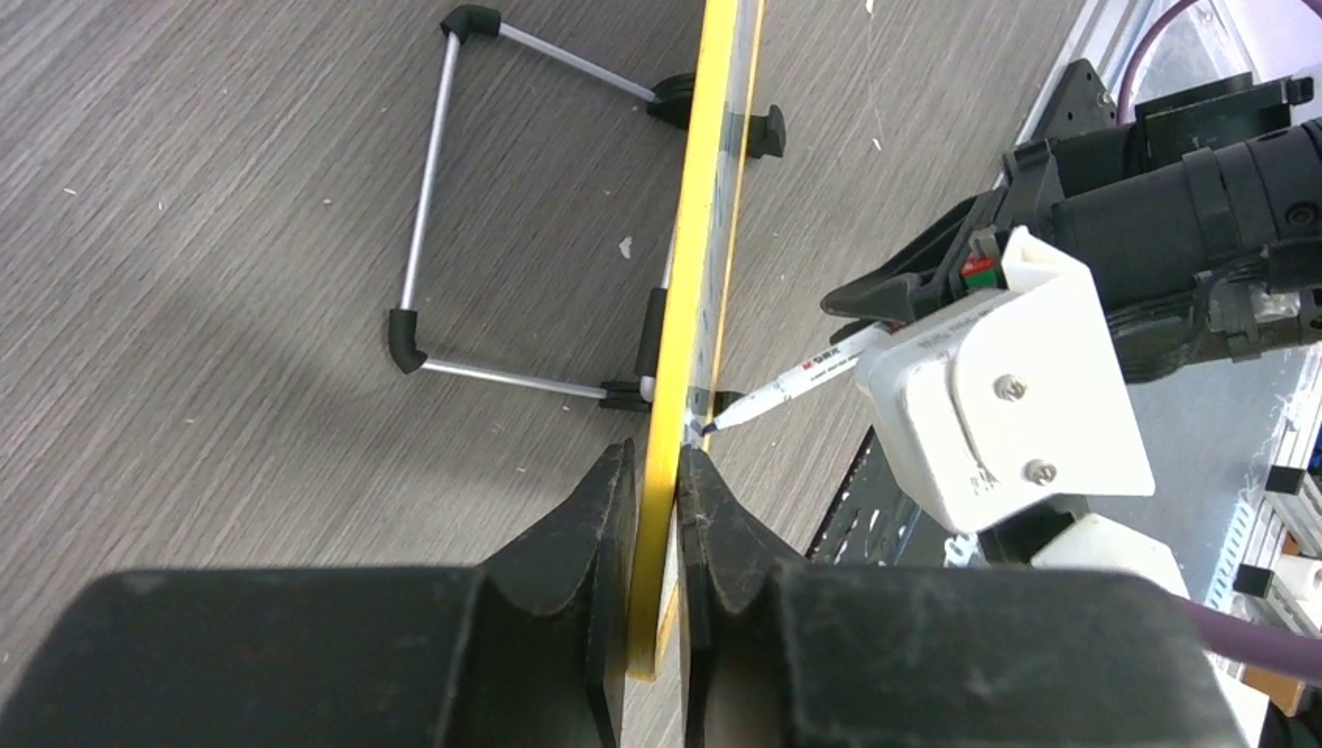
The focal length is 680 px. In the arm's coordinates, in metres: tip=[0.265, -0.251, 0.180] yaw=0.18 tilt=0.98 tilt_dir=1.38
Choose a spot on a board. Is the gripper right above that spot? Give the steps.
Board: pixel (649, 624)
Spot straight below the gripper: (475, 421)
Offset right in the picture ≈ -0.017 m (as if seen from straight overhead; perspective puts the point's pixel right of the landing spot)
Offset up in the picture ≈ -0.023 m
Picture right, in the arm's axes = (cos(yaw), sin(yaw)) = (cos(0.18), sin(0.18)) = (0.984, 0.179)
Picture up, in the arm's axes = (-sin(yaw), cos(yaw)) = (-0.179, 0.984)
Move = offset right × picture right + offset up × picture up = -0.017 × (0.984, 0.179) + (-0.023) × (-0.179, 0.984) = (-0.013, -0.026) m
New position = tip + move = (0.265, -0.251) + (-0.013, -0.026) = (0.252, -0.277) m
Distance to move = √((-0.013)² + (-0.026)²) = 0.029 m
Lined up (within 0.02 m)? 0.029 ≥ 0.02, so no
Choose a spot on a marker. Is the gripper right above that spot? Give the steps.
Marker: pixel (833, 362)
Spot straight below the gripper: (475, 421)
Offset right in the picture ≈ 0.106 m
Offset up in the picture ≈ 0.024 m
Picture right, in the arm's axes = (cos(yaw), sin(yaw)) = (cos(0.18), sin(0.18)) = (0.984, 0.179)
Picture up, in the arm's axes = (-sin(yaw), cos(yaw)) = (-0.179, 0.984)
Move = offset right × picture right + offset up × picture up = 0.106 × (0.984, 0.179) + 0.024 × (-0.179, 0.984) = (0.100, 0.043) m
New position = tip + move = (0.265, -0.251) + (0.100, 0.043) = (0.365, -0.208) m
Distance to move = √(0.100² + 0.043²) = 0.109 m
Lined up (within 0.02 m)? 0.109 ≥ 0.02, so no
